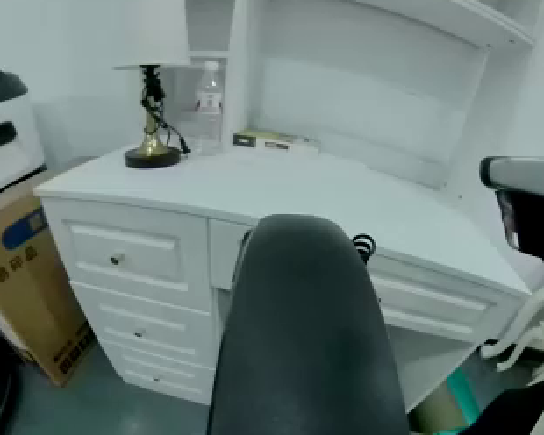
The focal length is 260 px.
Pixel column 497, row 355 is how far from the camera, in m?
1.15 meters

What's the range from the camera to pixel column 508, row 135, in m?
0.57 meters

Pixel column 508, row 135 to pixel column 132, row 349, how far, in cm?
118 centimeters

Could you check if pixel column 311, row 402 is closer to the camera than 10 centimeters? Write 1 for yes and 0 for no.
1

